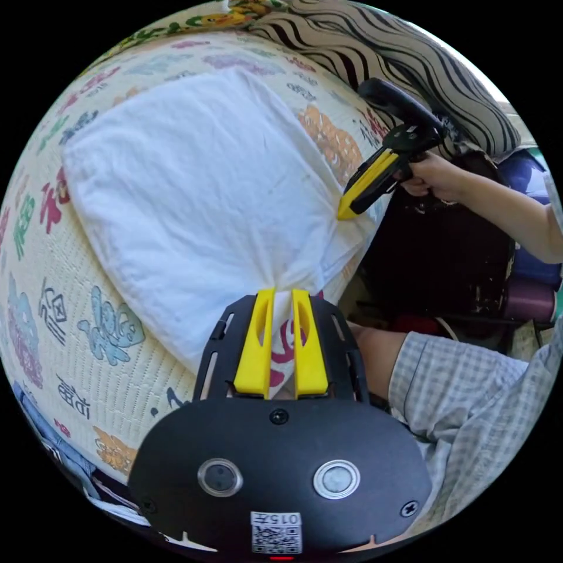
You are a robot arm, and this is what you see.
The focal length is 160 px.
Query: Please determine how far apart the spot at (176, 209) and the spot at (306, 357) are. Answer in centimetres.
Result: That's roughly 13 cm.
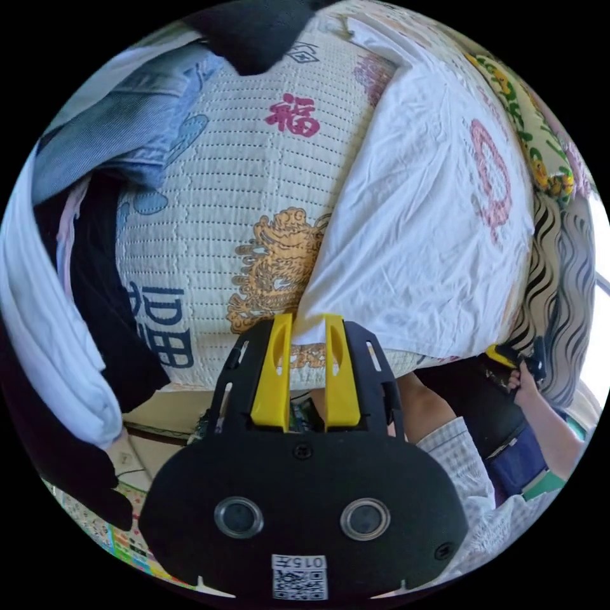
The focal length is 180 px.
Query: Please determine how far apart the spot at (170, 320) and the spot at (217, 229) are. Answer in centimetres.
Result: That's roughly 9 cm.
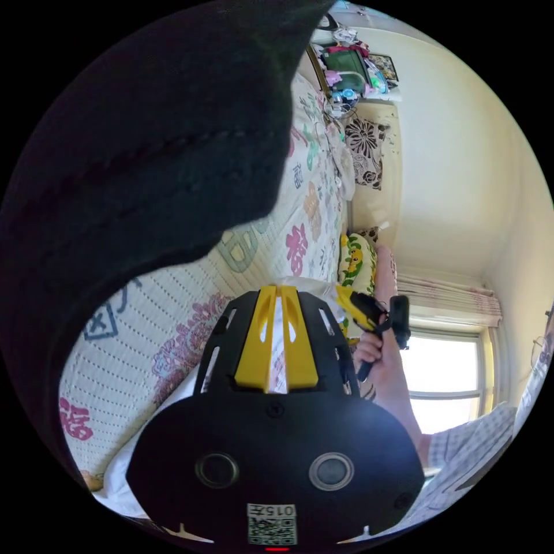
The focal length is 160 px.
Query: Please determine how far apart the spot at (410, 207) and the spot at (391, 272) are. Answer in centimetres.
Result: That's roughly 82 cm.
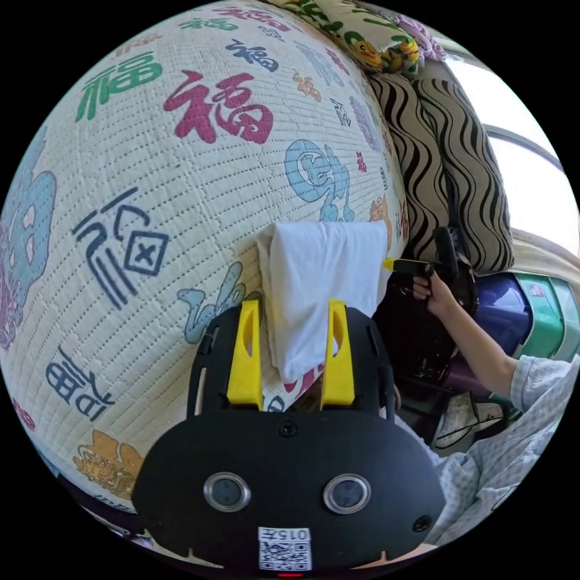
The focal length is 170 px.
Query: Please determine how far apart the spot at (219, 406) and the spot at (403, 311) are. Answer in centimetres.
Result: That's roughly 77 cm.
